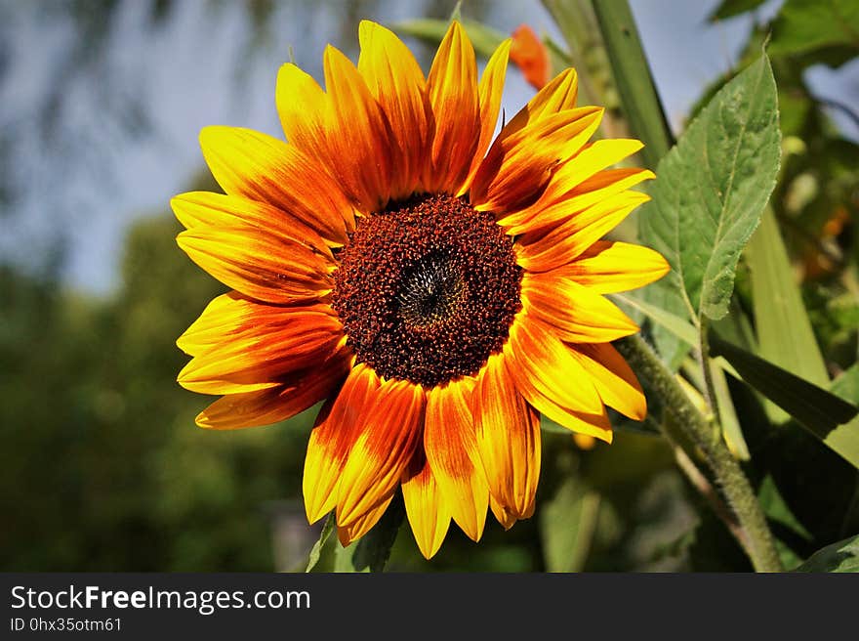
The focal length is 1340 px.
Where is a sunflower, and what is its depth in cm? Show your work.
Position in the image: (414, 283)
Edges: (387, 29), (437, 549)
Apparent span = sqrt((437 - 387)^2 + (549 - 29)^2) = 522 px
Real span: about 14.2 cm
Distance from the camera = focal length * real span / apparent span = 1340 * 14.2 / 522 = 36.5 cm
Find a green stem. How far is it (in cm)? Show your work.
Position in the image: (710, 452)
Edges: (632, 337), (780, 570)
Apparent span = sqrt((780 - 632)^2 + (570 - 337)^2) = 276 px
Real span: about 7.8 cm
Distance from the camera = focal length * real span / apparent span = 1340 * 7.8 / 276 = 37.9 cm
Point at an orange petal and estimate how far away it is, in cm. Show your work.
Position in the image: (397, 101)
Edges: (378, 24), (417, 187)
Apparent span = sqrt((417 - 378)^2 + (187 - 24)^2) = 168 px
Real span: about 4.5 cm
Distance from the camera = focal length * real span / apparent span = 1340 * 4.5 / 168 = 35.9 cm
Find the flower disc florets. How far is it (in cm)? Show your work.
Position in the image: (427, 290)
Edges: (376, 370), (477, 212)
Apparent span = sqrt((477 - 376)^2 + (370 - 212)^2) = 188 px
Real span: about 5.3 cm
Distance from the camera = focal length * real span / apparent span = 1340 * 5.3 / 188 = 37.8 cm
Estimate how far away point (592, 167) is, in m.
0.354
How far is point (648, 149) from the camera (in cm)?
41.4
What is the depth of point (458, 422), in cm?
36.4
